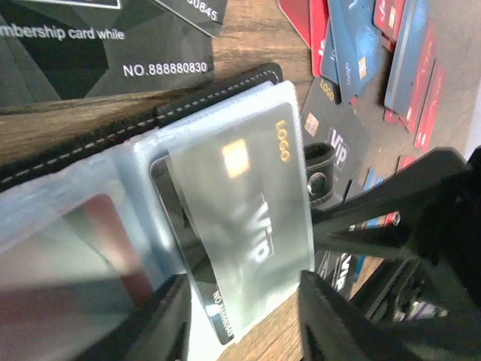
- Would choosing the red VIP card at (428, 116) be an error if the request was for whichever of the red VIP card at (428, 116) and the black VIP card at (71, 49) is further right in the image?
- no
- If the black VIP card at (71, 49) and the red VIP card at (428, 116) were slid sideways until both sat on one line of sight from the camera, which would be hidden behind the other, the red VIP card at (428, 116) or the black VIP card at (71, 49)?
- the red VIP card
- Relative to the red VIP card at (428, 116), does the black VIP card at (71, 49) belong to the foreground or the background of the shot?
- the foreground
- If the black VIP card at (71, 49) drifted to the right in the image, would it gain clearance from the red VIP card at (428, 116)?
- no
